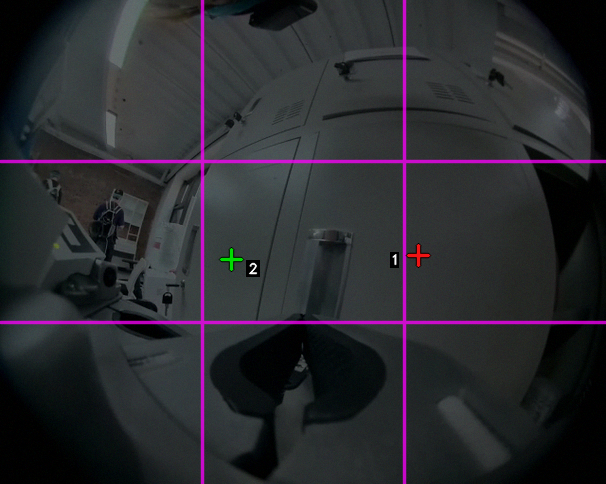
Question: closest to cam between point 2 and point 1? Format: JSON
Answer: {"answer": "point 1"}

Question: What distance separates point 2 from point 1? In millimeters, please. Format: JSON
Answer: {"answer_mm": 212}

